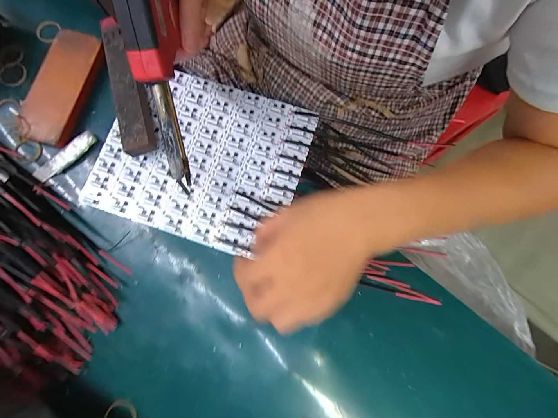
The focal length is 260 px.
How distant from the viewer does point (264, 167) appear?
0.31 metres

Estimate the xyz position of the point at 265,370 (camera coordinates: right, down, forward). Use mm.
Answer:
(-15, 175, 281)

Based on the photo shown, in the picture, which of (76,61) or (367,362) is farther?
(76,61)

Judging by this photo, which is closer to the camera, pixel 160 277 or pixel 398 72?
pixel 398 72

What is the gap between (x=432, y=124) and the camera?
15.65 inches

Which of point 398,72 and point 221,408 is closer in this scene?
point 398,72

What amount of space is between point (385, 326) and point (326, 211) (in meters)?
0.18

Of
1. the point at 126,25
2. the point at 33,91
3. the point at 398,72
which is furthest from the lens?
the point at 33,91

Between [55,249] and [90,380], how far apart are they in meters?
0.15

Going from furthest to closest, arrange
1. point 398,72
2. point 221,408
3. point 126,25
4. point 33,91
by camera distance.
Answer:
point 33,91
point 221,408
point 398,72
point 126,25

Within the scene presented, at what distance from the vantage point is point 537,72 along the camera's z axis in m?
0.19

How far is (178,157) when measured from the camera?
0.25 m

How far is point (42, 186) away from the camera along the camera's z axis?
307mm

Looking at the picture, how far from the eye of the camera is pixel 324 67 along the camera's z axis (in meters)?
0.27

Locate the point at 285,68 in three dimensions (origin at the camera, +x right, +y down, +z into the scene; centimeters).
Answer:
(0.9, -18.9, 34.3)

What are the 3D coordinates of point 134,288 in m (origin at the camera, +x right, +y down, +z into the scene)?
(-0.165, 0.091, 0.292)

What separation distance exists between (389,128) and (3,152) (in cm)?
50.1

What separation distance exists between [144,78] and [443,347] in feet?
1.30

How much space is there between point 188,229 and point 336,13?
10.29 inches

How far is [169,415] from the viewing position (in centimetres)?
27.3

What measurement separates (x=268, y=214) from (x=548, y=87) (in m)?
0.26

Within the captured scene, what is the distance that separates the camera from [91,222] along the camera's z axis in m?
0.30

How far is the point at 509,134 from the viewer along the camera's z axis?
0.26m
